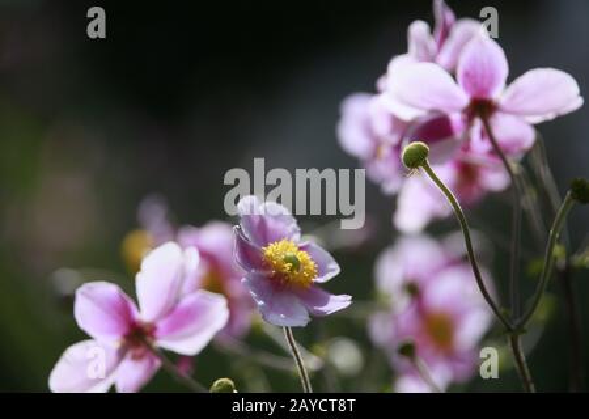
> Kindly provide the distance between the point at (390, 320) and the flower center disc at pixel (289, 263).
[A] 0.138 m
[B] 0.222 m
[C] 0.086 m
A
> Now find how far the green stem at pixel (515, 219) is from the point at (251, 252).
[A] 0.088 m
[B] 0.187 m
A
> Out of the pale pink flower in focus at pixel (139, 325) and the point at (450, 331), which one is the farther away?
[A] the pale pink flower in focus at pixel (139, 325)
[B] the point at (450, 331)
B
